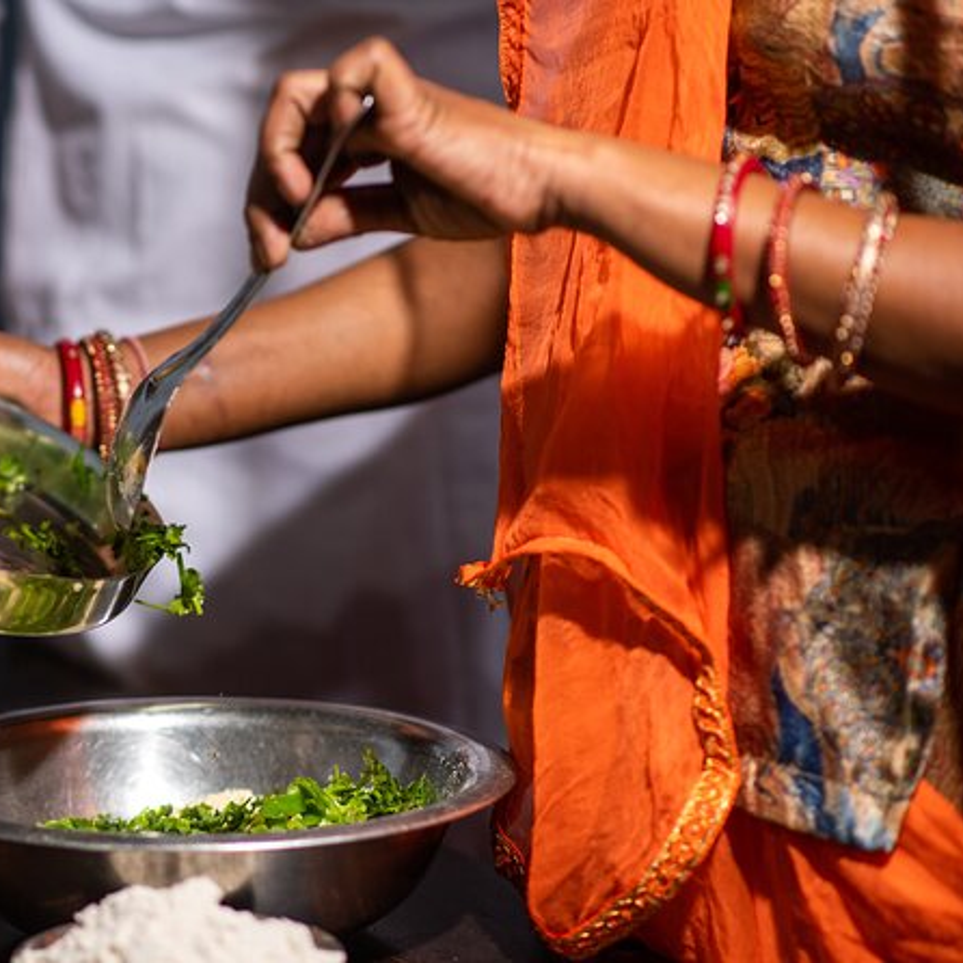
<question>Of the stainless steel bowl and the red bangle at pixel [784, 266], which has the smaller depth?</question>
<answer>the red bangle</answer>
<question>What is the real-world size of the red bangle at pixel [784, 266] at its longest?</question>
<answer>approx. 0.2 feet</answer>
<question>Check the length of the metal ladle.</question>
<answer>approx. 0.7 feet</answer>
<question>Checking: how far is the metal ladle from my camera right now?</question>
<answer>approx. 4.2 feet</answer>
